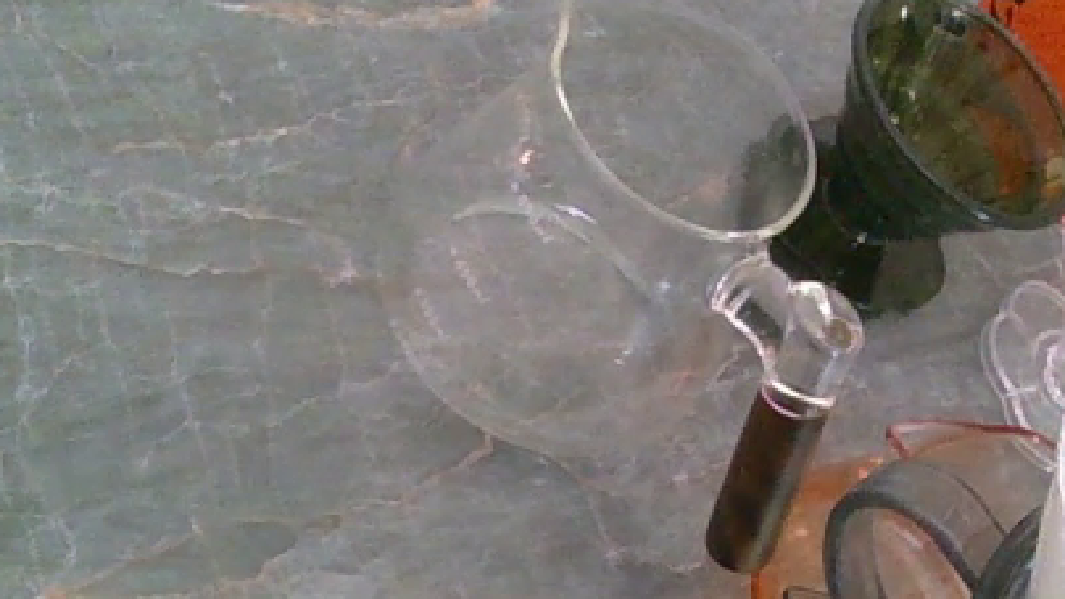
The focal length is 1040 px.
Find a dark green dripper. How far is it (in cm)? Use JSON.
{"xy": [952, 135], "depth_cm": 42.0}
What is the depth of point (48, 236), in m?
0.282
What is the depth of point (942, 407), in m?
0.429
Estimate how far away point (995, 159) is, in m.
0.416
